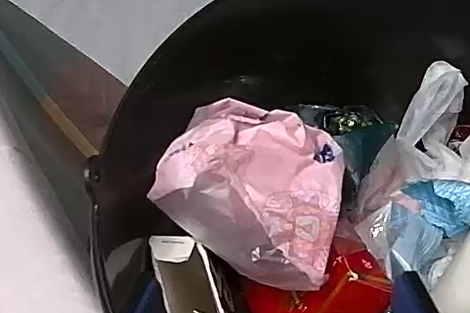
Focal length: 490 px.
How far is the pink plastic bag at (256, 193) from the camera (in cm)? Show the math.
True size ≈ 6.3 cm
Endpoints: (156, 170), (339, 212)
Size in the image = √((339 - 156)² + (212 - 170)²) = 188 px
Distance = focal length × true size / size in the image = 490 × 6.3 / 188 = 16.4 cm
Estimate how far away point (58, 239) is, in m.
0.161
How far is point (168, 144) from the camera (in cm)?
18.7
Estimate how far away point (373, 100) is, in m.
0.269
